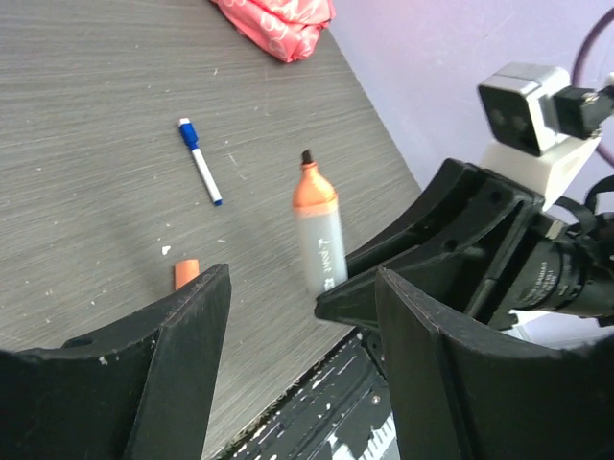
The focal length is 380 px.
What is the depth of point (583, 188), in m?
0.660
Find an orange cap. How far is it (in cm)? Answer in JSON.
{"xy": [186, 270], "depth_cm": 36.5}
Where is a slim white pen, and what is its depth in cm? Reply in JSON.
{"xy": [188, 133], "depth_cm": 43.2}
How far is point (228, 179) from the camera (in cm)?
45.9
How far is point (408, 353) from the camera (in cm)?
10.3
